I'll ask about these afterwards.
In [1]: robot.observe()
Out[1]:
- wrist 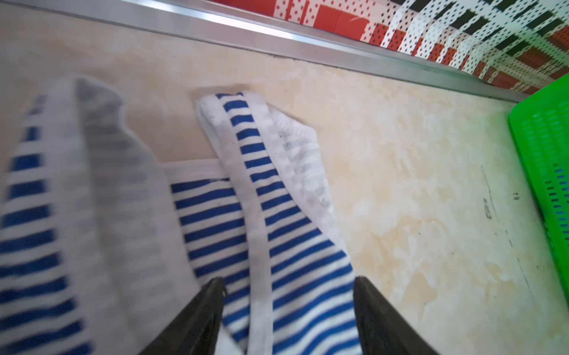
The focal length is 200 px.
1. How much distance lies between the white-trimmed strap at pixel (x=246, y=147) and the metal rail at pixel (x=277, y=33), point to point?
12.8 centimeters
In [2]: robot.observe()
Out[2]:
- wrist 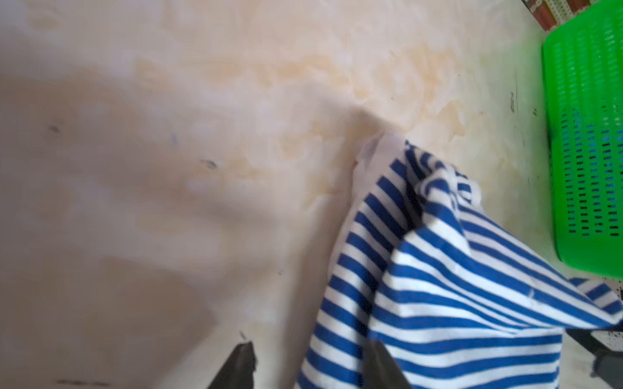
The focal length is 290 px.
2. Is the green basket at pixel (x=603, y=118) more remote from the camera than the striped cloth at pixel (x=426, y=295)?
yes
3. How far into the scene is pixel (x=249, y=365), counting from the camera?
8.7 centimeters
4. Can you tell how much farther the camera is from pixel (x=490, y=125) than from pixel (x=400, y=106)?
8.7 centimeters
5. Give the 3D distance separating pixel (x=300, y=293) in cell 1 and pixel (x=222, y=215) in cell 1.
6.9 centimeters
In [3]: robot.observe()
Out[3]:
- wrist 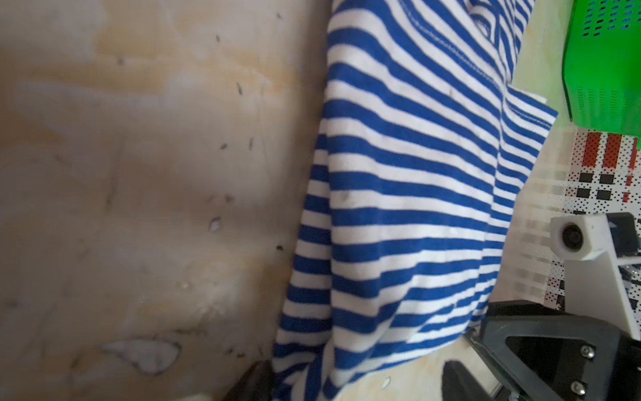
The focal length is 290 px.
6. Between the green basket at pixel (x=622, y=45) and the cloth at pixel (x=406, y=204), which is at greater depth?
the green basket
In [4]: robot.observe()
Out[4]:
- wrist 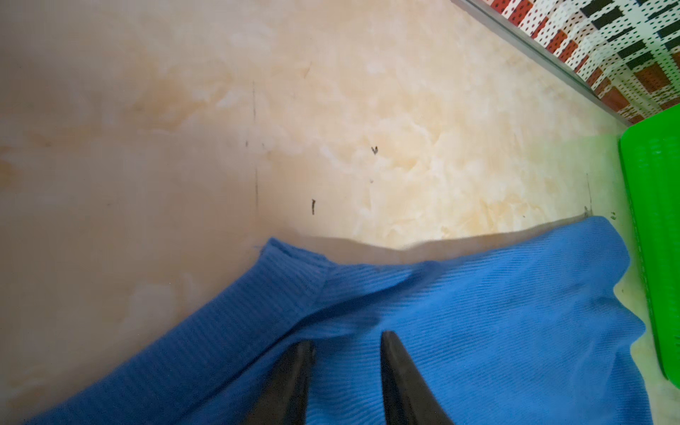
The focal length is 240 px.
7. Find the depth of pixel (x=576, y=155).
26.2 centimeters
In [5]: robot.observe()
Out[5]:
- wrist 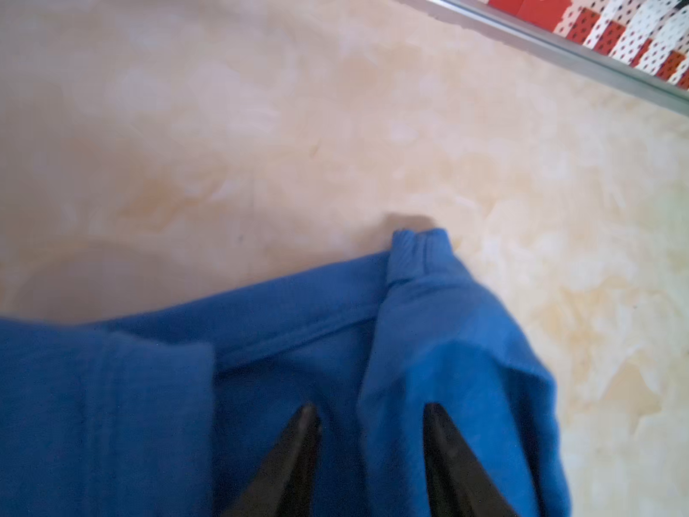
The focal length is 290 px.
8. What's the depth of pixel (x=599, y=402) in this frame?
13.5 centimeters
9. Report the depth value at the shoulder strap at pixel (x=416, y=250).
11.9 centimeters
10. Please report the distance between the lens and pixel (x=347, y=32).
15.0 centimeters
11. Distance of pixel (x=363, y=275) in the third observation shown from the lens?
7.8 centimeters
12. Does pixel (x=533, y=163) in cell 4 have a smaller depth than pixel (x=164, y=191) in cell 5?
no
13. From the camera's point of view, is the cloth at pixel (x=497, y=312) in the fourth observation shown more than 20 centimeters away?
no
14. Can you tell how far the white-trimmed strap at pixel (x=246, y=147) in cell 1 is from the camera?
14.1 centimeters
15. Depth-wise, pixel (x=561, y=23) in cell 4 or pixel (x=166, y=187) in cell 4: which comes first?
pixel (x=166, y=187) in cell 4
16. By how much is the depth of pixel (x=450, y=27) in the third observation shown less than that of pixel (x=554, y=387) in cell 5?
2.1 centimeters
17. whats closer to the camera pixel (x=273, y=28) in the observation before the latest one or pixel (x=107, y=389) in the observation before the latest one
pixel (x=107, y=389) in the observation before the latest one
